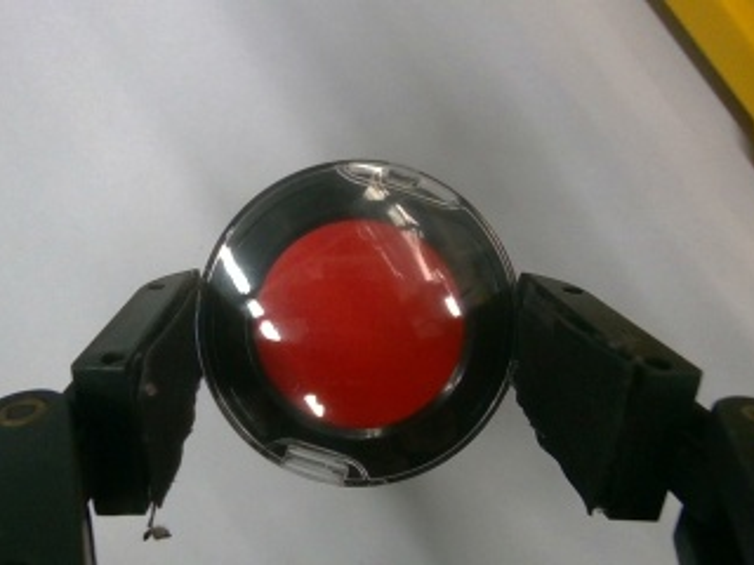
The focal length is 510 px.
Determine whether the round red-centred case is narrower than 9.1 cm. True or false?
True

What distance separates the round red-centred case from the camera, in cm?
8

